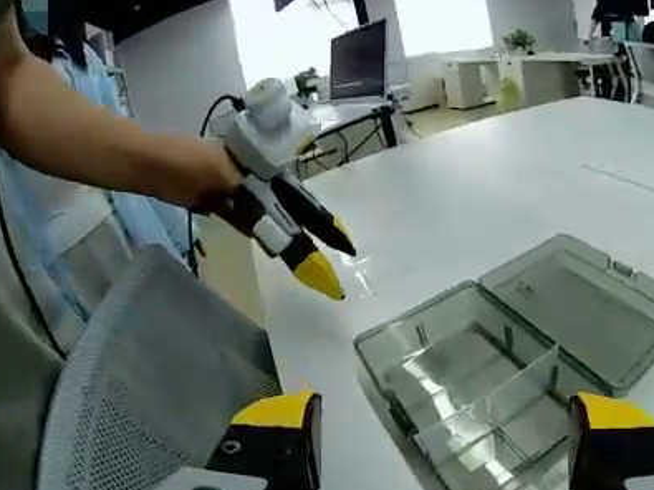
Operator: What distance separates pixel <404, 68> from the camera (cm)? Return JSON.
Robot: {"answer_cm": 430.8}
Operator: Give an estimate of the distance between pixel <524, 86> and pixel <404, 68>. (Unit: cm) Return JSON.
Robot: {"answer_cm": 171.6}
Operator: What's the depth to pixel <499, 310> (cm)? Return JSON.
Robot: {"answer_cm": 25.6}
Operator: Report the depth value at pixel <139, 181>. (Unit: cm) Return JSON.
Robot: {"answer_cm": 29.5}
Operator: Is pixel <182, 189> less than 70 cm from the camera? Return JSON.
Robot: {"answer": true}
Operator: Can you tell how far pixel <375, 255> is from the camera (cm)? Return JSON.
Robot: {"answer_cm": 45.9}
